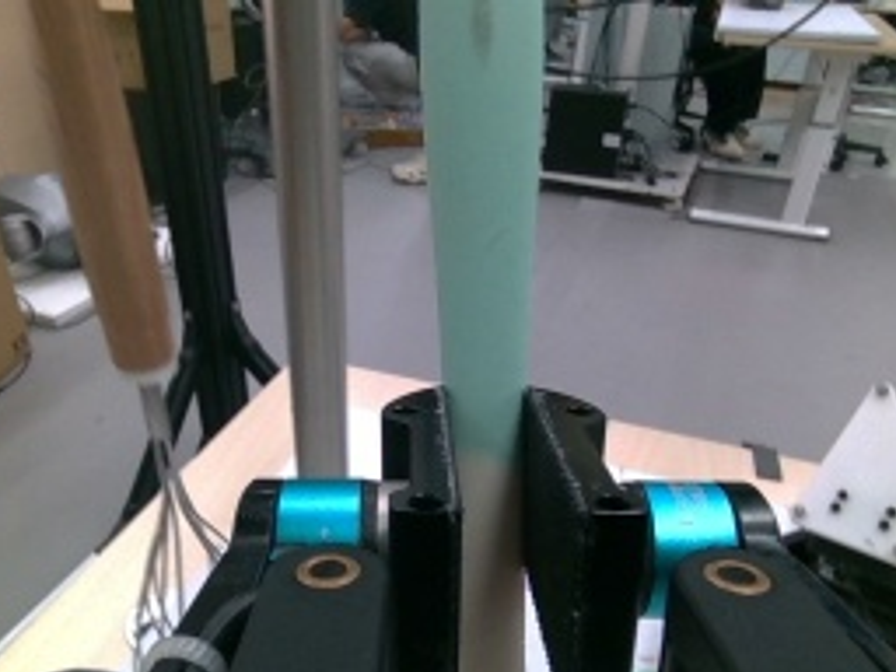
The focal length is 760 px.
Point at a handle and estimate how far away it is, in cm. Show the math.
Pixel: (110, 232)
Edge pixels: (69, 192), (138, 178)
Apparent size = sqrt((138 - 69)^2 + (192 - 178)^2) = 70 px
Actual size: about 1.6 cm
Depth = focal length * actual size / apparent size = 760 * 1.6 / 70 = 17.4 cm
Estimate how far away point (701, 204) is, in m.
3.079
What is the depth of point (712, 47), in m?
3.355
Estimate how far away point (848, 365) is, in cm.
204.4
